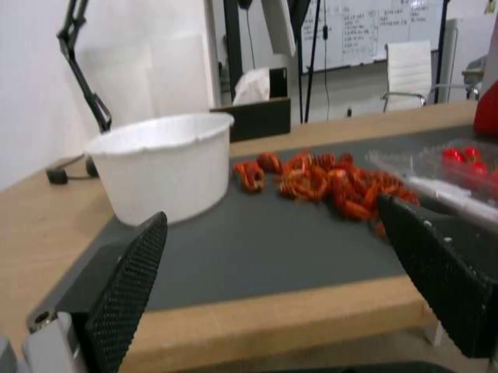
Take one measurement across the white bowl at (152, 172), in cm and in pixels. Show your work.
Actual size: about 17.5 cm
Endpoints: (103, 183), (228, 157)
Size in pixels = sqrt((228 - 103)^2 + (183 - 157)^2) = 128 px
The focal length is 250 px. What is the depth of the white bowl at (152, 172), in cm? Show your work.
Distance from the camera = focal length * actual size / size in pixels = 250 * 17.5 / 128 = 34.2 cm
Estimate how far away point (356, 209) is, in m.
0.298
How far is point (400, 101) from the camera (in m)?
1.842
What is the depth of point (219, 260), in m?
0.275
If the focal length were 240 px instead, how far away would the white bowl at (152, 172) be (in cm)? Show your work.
Distance from the camera = focal length * actual size / size in pixels = 240 * 17.5 / 128 = 32.8 cm
